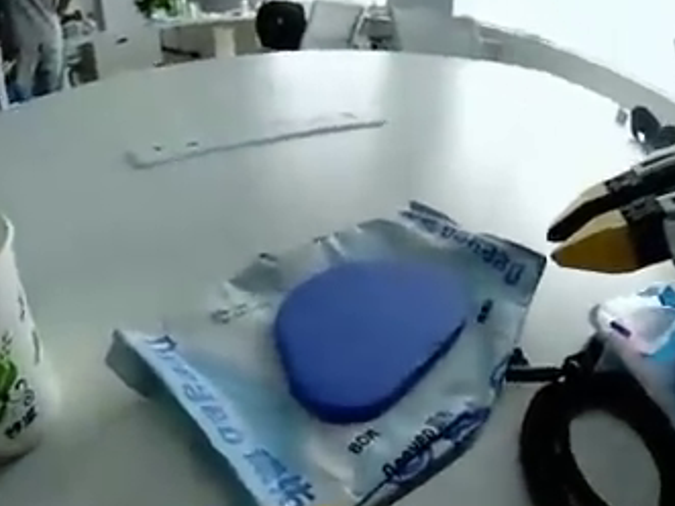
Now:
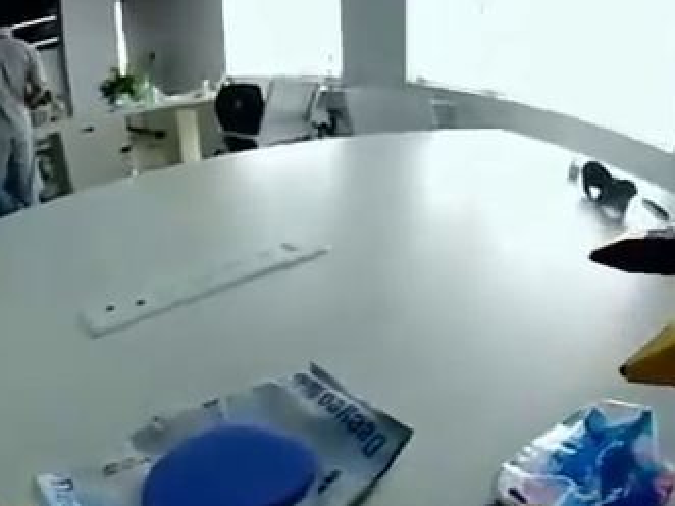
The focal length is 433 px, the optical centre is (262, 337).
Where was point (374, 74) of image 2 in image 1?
[421, 2]
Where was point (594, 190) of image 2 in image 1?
[641, 134]
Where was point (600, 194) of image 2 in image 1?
[647, 138]
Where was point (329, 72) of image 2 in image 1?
[373, 0]
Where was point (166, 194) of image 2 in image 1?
[212, 75]
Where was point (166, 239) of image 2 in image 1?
[215, 103]
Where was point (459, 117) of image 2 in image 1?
[506, 54]
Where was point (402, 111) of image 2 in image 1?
[450, 39]
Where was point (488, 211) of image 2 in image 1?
[542, 121]
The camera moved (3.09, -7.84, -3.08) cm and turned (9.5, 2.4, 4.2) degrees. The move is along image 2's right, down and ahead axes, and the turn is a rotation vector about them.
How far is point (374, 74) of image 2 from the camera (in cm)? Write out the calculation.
Same point in image 1: (421, 2)
Lens distortion: too large to triangulate
Estimated depth ~ 251.1 cm
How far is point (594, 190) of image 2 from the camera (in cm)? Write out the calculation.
Same point in image 1: (641, 134)
Lens distortion: too large to triangulate
Estimated depth ~ 76.6 cm
